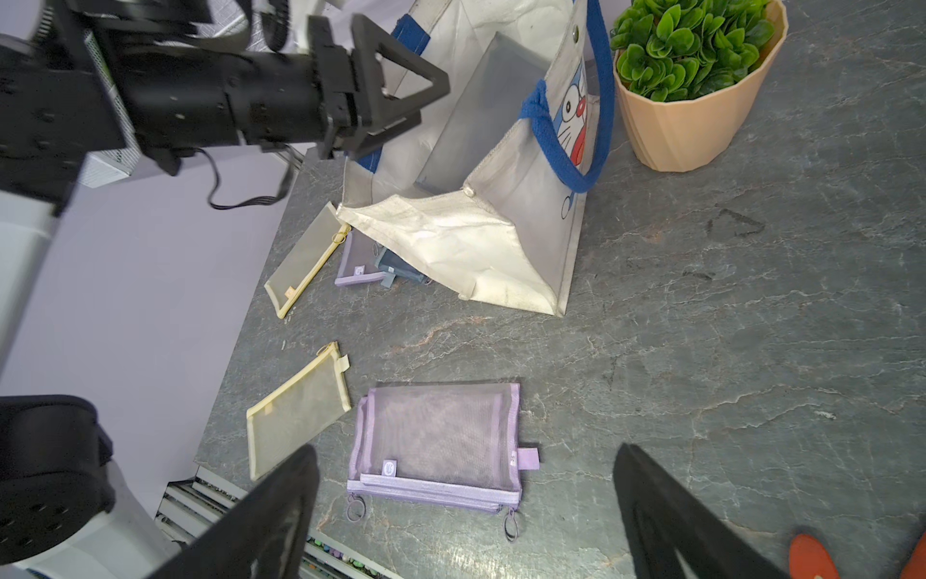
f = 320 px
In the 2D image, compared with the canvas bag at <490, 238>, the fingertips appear lower.
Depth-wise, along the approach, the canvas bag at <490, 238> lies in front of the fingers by 21.7 centimeters.
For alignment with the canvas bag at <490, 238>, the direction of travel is right.
